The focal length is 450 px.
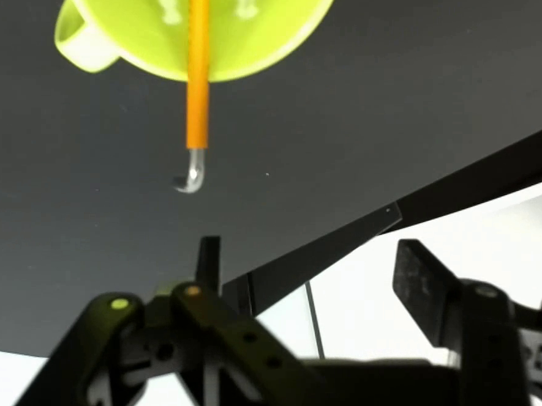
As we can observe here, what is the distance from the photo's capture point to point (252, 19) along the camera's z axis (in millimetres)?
176

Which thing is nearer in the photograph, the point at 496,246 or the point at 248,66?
the point at 248,66

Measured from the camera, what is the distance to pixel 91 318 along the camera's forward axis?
0.104 m

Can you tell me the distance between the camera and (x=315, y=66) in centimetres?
29.8

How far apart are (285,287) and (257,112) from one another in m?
0.657

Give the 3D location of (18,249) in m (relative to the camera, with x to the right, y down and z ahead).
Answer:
(-0.251, 0.047, 0.426)

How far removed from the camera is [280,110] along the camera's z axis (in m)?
0.327

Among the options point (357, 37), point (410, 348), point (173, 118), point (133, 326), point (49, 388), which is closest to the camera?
point (49, 388)

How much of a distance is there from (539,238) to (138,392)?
4.079ft

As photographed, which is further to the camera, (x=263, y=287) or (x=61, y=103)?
(x=263, y=287)

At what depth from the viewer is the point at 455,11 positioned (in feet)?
0.922

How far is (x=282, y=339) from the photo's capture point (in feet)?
3.327

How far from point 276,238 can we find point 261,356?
38.7cm

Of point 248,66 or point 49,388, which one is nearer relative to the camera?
point 49,388

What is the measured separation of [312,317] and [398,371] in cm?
96.8

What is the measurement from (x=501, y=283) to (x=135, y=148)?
1007 millimetres

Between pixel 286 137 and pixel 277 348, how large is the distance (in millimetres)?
271

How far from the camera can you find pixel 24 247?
425 mm

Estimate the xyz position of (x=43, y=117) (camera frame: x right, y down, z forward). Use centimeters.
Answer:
(-15.7, -5.9, 29.7)

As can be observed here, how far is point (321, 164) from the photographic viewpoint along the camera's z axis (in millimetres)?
384

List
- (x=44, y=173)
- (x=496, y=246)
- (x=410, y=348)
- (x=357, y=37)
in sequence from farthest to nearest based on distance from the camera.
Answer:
(x=496, y=246) → (x=410, y=348) → (x=44, y=173) → (x=357, y=37)

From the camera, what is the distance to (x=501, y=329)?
0.103 m

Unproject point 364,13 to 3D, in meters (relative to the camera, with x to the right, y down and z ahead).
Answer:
(0.054, -0.112, 0.273)
